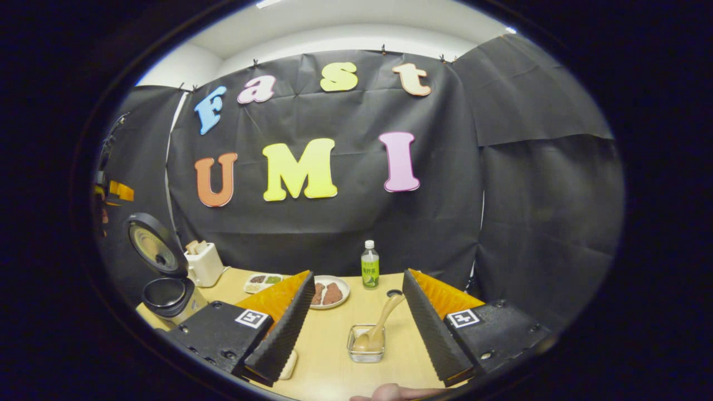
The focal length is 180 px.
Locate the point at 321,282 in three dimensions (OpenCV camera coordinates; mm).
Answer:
(-139, 346, 623)

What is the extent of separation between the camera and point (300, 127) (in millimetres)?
760

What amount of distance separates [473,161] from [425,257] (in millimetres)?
620

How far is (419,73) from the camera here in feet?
2.454

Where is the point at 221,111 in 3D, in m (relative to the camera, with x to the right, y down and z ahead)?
(-0.793, -0.608, 0.673)

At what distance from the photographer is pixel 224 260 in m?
0.752

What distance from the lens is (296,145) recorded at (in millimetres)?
768

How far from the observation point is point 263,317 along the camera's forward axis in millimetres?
62

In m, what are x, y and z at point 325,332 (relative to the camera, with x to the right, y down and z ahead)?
(-0.089, 0.399, 0.365)

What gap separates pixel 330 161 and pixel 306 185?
0.537ft

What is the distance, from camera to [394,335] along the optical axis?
1.102 feet

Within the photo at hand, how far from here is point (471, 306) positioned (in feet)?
0.242

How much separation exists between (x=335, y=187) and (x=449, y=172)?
0.556 m

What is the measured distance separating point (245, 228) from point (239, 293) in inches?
14.80

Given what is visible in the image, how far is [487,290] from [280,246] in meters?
1.107

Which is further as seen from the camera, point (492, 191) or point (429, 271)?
point (429, 271)

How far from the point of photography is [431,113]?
752 mm

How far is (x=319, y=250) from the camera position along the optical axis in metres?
0.803

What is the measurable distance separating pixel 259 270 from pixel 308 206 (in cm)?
48.5
